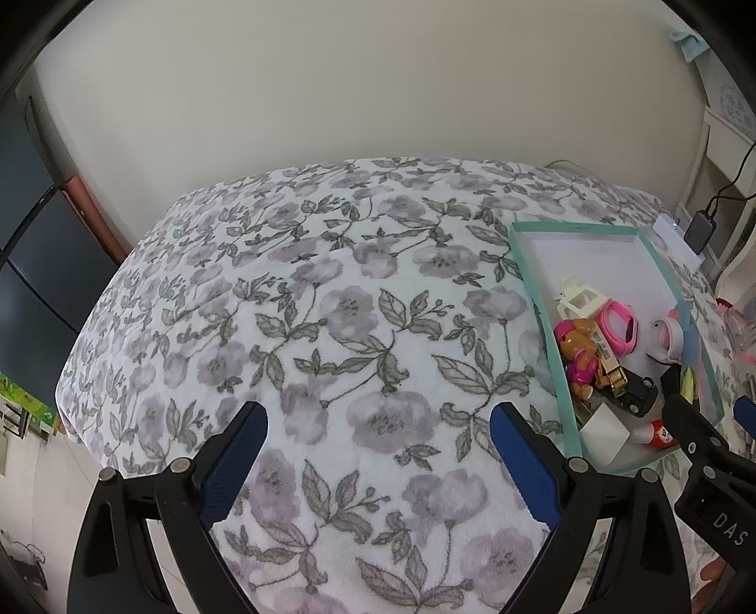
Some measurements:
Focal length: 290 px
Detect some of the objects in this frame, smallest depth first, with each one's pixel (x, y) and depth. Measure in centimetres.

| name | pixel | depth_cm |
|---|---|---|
| white cube | [604, 435] | 16.8 |
| teal-rimmed white box | [572, 446] | 18.0 |
| brown toy bear | [584, 369] | 19.4 |
| white plastic toy | [575, 300] | 24.3 |

